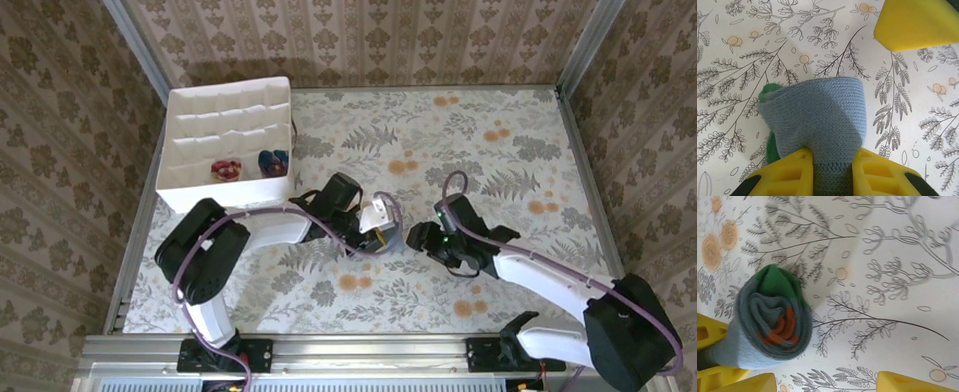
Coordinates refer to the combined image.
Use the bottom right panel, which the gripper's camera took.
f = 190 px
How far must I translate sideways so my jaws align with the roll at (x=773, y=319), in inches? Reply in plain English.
To be in line with the roll at (x=773, y=319), the fingertips should slide 1.4 inches to the left.
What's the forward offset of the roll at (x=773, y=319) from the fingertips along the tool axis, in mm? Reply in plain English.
The approach-axis offset between the TCP and the roll at (x=773, y=319) is 44 millimeters.
